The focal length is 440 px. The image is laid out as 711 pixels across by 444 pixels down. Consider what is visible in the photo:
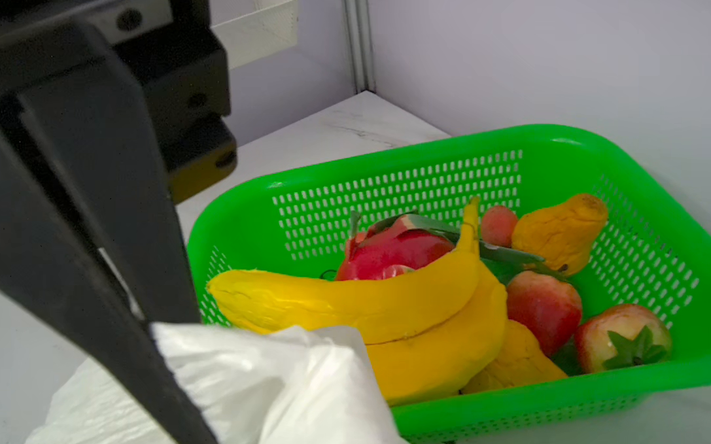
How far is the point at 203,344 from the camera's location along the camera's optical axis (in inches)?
3.28

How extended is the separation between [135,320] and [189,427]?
2.3 centimetres

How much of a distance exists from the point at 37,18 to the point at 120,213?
4.4 centimetres

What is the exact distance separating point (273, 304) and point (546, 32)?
1.295 ft

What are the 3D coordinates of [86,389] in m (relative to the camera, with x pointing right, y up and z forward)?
(-0.070, -0.041, 0.112)

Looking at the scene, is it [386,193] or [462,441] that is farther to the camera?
[386,193]

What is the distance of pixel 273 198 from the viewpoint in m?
0.429

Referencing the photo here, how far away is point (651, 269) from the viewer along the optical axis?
0.322 metres

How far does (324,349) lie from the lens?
76mm

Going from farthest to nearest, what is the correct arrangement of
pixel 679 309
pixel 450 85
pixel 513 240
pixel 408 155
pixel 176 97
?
pixel 450 85
pixel 408 155
pixel 513 240
pixel 679 309
pixel 176 97

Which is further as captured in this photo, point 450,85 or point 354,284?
point 450,85

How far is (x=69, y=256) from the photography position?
81 mm

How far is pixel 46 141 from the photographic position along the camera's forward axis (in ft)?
0.272

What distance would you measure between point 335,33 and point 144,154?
0.719 meters

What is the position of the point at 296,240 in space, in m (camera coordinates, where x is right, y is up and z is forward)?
(-0.059, -0.020, 0.447)

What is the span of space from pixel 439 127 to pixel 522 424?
18.75 inches

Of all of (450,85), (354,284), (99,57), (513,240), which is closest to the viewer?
(99,57)

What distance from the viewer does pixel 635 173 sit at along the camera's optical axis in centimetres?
34.7

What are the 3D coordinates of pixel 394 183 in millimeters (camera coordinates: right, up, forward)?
(38, 33, 433)

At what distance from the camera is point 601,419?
30.5cm

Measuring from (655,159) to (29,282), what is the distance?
1.581 feet

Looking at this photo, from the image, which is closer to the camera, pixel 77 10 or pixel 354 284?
pixel 77 10

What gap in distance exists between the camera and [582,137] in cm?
39.6
